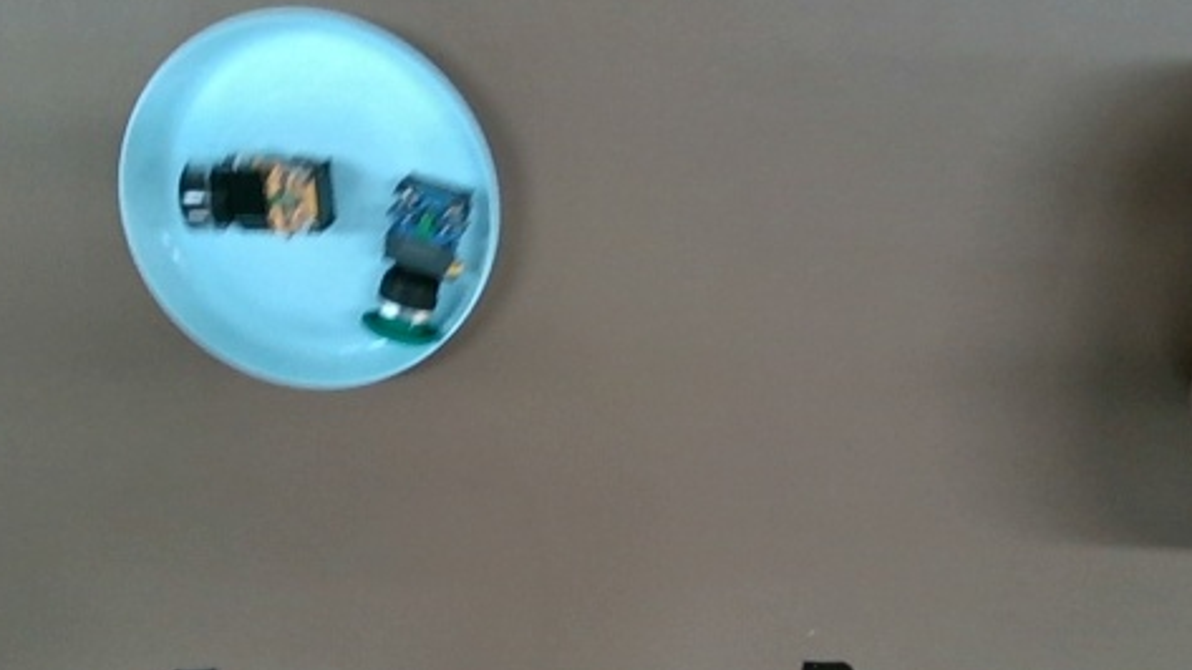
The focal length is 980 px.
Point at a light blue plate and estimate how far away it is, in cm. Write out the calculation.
Pixel: (288, 79)
Endpoints: (119, 197), (497, 197)
Size in the image = 497 − 119 = 378 px
Physical size ≈ 18.3 cm
Depth = focal length × physical size ÷ size in the image = 980 × 18.3 ÷ 378 = 47.4 cm
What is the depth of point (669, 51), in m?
0.456
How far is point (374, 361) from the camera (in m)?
0.496
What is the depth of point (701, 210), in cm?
47.9
